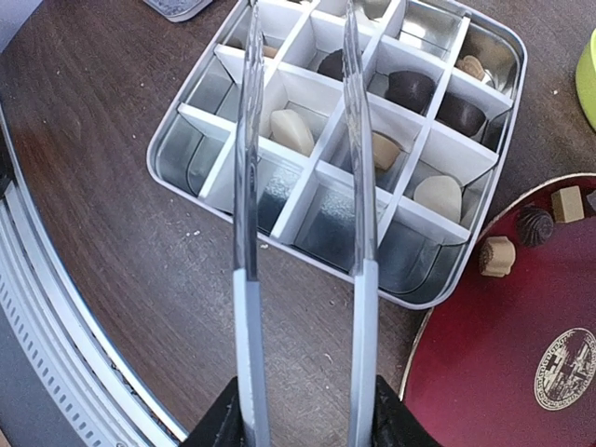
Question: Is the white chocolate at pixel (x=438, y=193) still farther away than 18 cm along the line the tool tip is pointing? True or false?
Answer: False

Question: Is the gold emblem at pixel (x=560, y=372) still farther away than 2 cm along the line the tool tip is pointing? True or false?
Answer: True

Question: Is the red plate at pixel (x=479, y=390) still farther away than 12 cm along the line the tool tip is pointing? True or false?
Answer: False

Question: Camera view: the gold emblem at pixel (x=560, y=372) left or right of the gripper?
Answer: Right

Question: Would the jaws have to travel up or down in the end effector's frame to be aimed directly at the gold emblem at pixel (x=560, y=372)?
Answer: Down

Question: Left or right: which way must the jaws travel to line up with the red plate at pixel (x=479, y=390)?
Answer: Right

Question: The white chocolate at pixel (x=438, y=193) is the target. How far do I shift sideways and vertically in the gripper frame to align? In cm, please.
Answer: 7.7 cm to the right and 3.2 cm up

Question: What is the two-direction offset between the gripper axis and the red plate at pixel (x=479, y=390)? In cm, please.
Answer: 12.3 cm to the right and 9.5 cm down

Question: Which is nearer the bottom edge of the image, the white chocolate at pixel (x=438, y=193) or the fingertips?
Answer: The fingertips

